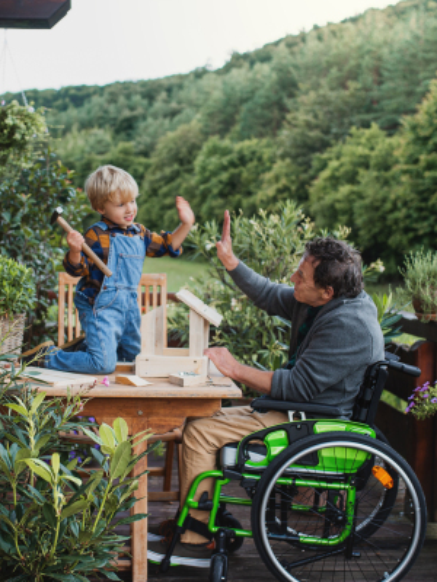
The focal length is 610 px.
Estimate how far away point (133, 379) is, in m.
2.05
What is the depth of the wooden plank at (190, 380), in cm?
204.1
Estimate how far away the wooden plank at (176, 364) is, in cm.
212.7
